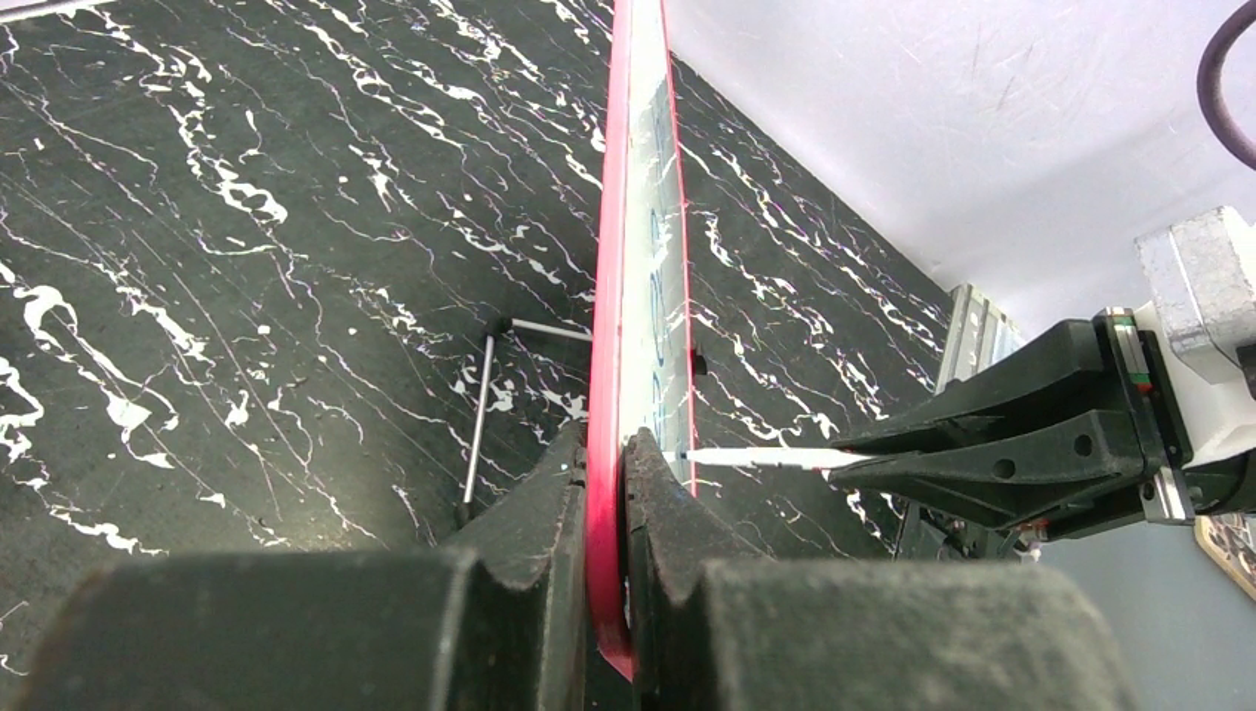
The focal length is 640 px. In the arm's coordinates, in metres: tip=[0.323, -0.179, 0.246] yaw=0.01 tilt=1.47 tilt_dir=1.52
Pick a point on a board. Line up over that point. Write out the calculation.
Board: at (625, 399)
Spot straight below the gripper: (606, 438)
Offset right in the picture ≈ -0.004 m
Offset up in the picture ≈ 0.002 m
Picture right, in the arm's axes = (cos(yaw), sin(yaw)) = (cos(0.01), sin(0.01)) = (1.000, 0.010)
Picture up, in the arm's axes = (-sin(yaw), cos(yaw)) = (-0.010, 1.000)
Move = offset right × picture right + offset up × picture up = -0.004 × (1.000, 0.010) + 0.002 × (-0.010, 1.000) = (-0.004, 0.002) m
Goal = tip + move = (0.323, -0.179) + (-0.004, 0.002) = (0.319, -0.177) m
Length of the move = √((-0.004)² + 0.002²) = 0.004 m
Lined up before moving (within 0.02 m)? 0.004 < 0.02, so yes
